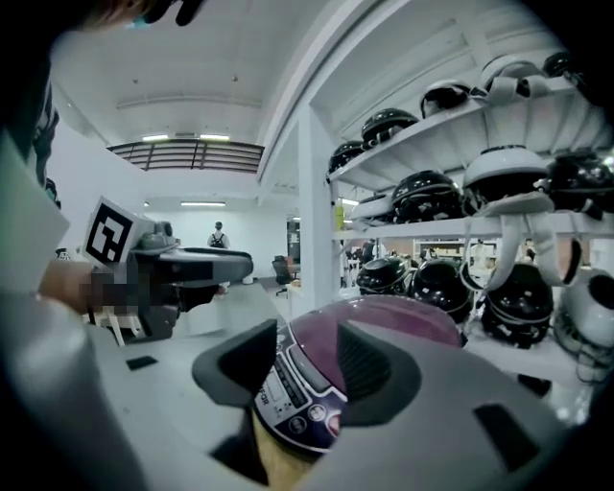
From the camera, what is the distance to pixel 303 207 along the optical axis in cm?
110.4

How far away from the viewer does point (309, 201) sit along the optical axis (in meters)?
1.026

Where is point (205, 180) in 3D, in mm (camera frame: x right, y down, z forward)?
(-2359, -1538, 2782)

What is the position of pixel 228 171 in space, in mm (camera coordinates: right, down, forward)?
(-1840, -1775, 2916)

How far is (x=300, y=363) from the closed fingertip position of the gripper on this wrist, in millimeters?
96

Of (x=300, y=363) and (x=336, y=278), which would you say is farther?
(x=336, y=278)

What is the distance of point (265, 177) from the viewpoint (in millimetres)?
2659

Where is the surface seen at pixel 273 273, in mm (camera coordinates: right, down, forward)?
(-1070, 854, 4490)

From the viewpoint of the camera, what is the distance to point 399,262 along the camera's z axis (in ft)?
3.019

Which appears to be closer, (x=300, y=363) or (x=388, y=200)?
(x=300, y=363)

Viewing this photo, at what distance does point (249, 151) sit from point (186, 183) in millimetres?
1716

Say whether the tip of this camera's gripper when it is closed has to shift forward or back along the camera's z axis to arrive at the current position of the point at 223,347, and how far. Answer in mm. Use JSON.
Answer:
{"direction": "back", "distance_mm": 52}

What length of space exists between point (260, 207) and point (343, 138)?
3211mm

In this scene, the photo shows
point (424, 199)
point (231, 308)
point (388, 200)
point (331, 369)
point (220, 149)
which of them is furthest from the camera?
point (220, 149)

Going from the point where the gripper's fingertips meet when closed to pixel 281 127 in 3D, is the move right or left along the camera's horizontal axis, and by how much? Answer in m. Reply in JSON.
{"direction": "left", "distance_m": 0.331}

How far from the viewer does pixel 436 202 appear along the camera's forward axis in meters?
0.435

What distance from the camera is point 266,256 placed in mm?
4382

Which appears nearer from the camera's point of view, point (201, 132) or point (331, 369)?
point (331, 369)

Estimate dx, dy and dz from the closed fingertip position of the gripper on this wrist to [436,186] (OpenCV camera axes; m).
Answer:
(0.506, -0.287, 0.317)

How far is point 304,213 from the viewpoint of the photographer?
1.089 metres

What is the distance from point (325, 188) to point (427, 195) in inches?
27.49

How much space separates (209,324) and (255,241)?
288.9 cm

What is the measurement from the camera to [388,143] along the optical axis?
0.539 meters

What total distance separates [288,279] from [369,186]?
3.279 m

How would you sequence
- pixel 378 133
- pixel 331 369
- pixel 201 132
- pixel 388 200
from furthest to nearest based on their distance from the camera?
pixel 201 132 → pixel 388 200 → pixel 378 133 → pixel 331 369

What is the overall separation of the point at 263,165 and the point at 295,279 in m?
3.000

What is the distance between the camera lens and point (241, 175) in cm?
303.2
